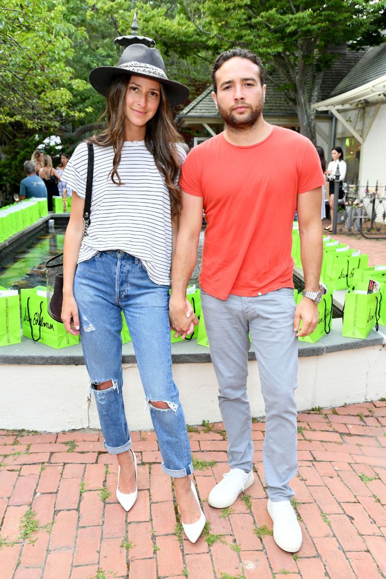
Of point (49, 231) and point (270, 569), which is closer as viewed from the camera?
point (270, 569)

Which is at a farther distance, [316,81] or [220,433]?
[316,81]

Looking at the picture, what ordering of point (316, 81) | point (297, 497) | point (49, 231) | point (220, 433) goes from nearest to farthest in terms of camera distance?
point (297, 497) → point (220, 433) → point (49, 231) → point (316, 81)

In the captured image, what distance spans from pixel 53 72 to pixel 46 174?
4201 millimetres

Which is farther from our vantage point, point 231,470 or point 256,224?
point 231,470

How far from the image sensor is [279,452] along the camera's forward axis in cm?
227

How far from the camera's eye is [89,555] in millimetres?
2193

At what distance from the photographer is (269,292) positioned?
225 cm

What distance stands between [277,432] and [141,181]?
1.28 meters

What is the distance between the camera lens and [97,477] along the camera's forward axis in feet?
8.90

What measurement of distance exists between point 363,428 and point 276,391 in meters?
1.31

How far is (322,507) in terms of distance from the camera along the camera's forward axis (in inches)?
98.0

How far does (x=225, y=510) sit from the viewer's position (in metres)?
2.48

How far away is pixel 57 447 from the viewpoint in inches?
117

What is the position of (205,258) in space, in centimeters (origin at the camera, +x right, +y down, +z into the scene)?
(6, -15, 239)

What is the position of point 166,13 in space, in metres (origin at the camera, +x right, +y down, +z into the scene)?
(-1.22, -12.77, 23.03)

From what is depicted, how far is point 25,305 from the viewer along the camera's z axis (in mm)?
3307

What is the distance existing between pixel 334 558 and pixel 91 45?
81.6 feet

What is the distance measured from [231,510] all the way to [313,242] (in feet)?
4.53

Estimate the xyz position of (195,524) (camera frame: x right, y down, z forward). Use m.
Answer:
(0.01, 1.08, 2.27)

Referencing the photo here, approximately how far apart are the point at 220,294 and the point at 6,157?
2114 centimetres

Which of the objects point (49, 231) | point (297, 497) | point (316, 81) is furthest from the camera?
point (316, 81)

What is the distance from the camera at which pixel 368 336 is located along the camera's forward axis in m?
3.45
